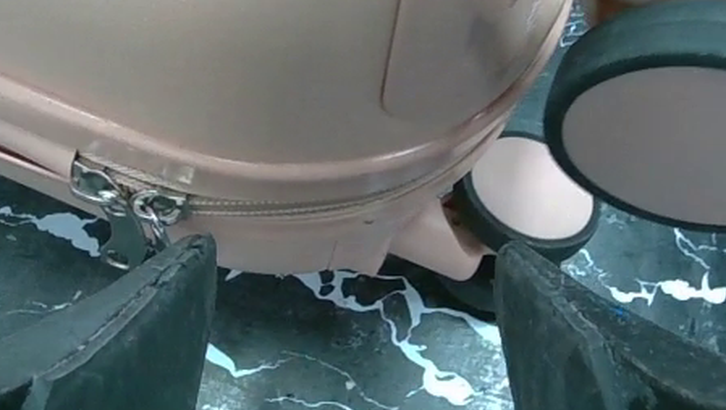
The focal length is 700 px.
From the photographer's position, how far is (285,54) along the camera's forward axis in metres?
0.126

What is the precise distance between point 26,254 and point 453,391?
0.176 meters

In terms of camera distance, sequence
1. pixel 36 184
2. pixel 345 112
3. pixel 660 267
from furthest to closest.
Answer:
pixel 660 267 → pixel 36 184 → pixel 345 112

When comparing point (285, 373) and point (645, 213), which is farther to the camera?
point (285, 373)

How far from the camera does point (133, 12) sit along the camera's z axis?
0.410 ft

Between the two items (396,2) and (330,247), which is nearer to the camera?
(396,2)

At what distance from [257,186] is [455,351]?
152 mm

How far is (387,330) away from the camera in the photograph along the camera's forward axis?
0.919ft

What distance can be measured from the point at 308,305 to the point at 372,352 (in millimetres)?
31

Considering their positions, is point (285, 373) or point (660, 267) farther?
point (660, 267)

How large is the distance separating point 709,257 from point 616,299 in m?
0.050

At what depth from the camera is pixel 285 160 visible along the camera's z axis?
0.152 metres

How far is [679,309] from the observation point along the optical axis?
297mm

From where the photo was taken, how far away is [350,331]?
0.278 metres

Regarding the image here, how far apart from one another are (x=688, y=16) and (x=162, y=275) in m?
0.094

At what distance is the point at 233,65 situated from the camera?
5.08 inches

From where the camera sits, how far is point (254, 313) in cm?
27.7

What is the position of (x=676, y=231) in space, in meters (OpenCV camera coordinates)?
(0.140, 0.012, 0.310)

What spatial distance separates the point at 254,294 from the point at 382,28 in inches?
7.05

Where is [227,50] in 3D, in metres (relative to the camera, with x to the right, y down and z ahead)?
(-0.025, -0.028, 0.126)

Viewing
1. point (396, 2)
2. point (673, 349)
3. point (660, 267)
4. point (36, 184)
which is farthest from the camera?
point (660, 267)

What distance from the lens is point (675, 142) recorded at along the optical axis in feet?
0.396

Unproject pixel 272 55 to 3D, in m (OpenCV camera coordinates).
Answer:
(-0.016, -0.027, 0.126)
